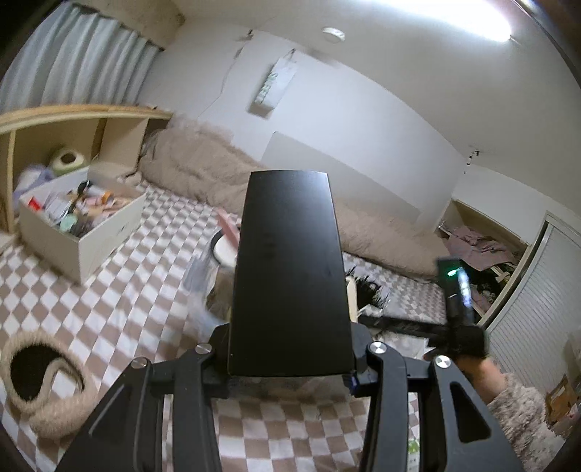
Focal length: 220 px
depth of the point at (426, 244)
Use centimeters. approximately 129.0 cm
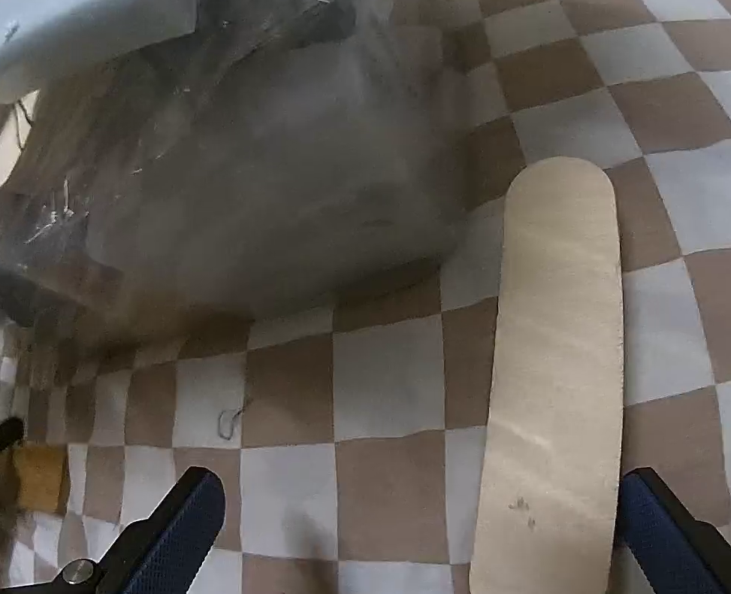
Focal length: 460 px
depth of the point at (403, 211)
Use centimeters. approximately 12.9 cm
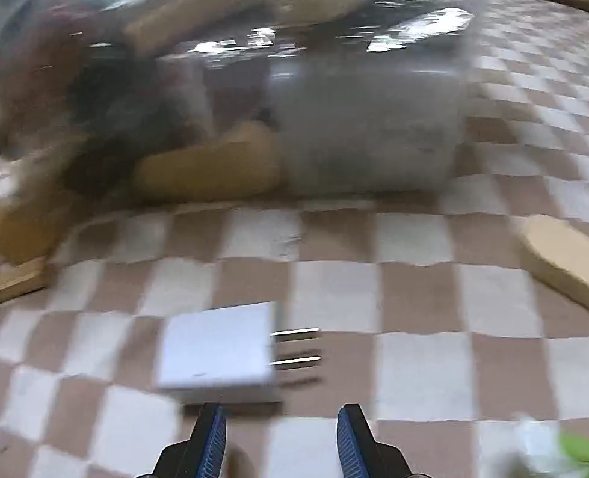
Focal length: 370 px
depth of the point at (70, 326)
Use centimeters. approximately 17.4 cm
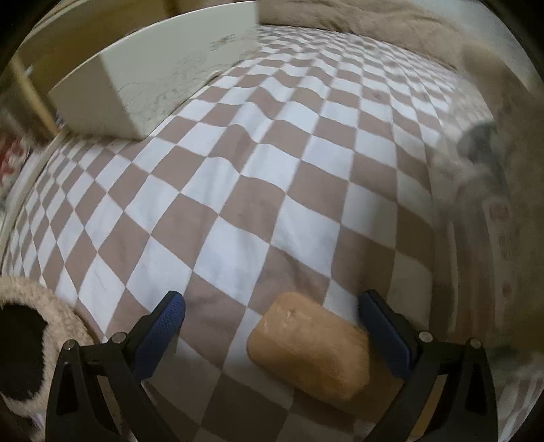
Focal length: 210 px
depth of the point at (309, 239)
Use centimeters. approximately 12.2 cm
